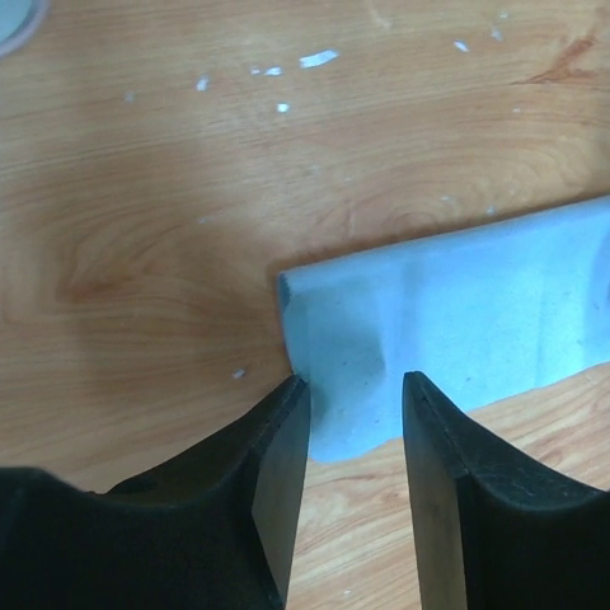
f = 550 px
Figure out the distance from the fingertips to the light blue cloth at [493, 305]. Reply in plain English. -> It's 0.053 m.
